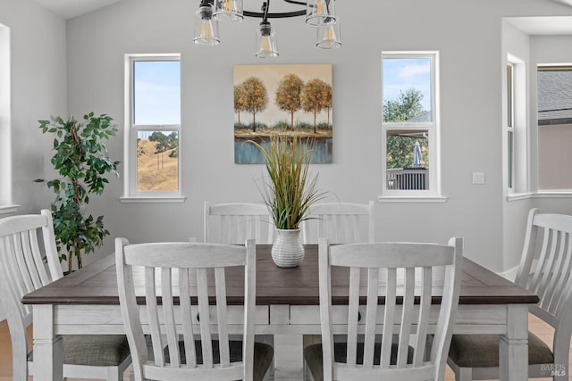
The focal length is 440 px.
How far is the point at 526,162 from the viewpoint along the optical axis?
4508mm

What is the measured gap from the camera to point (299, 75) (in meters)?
3.91

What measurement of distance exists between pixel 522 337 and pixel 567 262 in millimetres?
479

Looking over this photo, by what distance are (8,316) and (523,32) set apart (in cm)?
479

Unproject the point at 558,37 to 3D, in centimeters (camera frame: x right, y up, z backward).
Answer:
(275, 155, -446)

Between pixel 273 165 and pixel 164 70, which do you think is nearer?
pixel 273 165

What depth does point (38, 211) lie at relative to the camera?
3635mm

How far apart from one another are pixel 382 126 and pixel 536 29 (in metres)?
1.84

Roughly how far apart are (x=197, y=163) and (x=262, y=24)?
2.01 m

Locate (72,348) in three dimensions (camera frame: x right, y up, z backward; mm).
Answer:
(-803, -596, -1660)

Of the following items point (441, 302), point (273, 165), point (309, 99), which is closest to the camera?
point (441, 302)

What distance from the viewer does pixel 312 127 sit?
392 centimetres

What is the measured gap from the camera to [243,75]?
393 centimetres

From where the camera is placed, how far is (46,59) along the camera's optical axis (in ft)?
12.2

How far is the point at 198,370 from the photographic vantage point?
132cm

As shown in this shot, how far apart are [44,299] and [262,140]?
2722 millimetres

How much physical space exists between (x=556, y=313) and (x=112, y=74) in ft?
12.5

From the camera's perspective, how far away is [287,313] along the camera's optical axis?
4.66 feet

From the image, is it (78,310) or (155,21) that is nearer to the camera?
(78,310)

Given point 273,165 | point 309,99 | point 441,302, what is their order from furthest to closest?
point 309,99, point 273,165, point 441,302

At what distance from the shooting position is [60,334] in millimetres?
1442

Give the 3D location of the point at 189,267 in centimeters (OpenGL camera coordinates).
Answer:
(-27, -21, -122)

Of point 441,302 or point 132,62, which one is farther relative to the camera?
point 132,62
